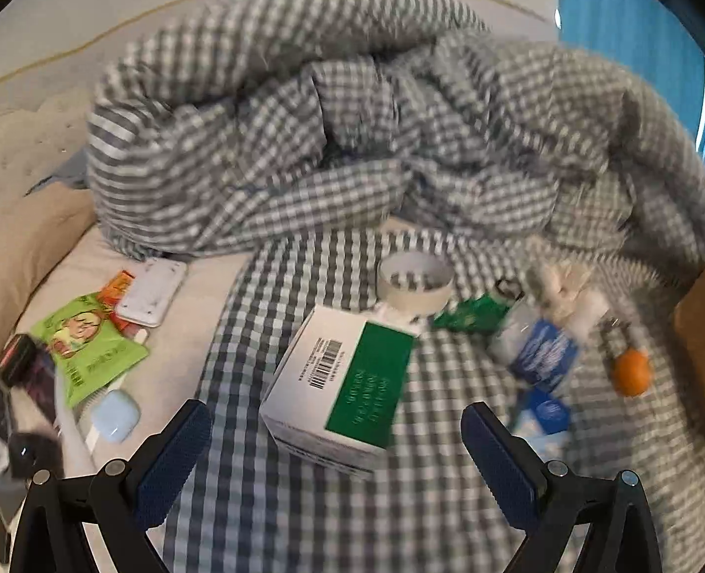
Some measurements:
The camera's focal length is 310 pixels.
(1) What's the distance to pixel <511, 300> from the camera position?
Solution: The distance from the camera to pixel <511, 300> comes out to 33.8 centimeters.
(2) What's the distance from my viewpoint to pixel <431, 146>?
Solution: The camera sees pixel <431, 146> at a depth of 38.2 centimeters.
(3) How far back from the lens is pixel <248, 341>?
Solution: The estimated depth of pixel <248, 341> from the camera is 27.4 centimeters.
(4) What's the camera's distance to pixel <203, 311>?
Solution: Seen from the camera, pixel <203, 311> lies at a depth of 32.0 centimeters.
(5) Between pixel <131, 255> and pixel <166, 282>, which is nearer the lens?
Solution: Comparing pixel <166, 282> and pixel <131, 255>, the smaller distance from the camera belongs to pixel <166, 282>.
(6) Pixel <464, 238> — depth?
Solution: From the viewpoint of this photo, pixel <464, 238> is 41.6 centimeters away.
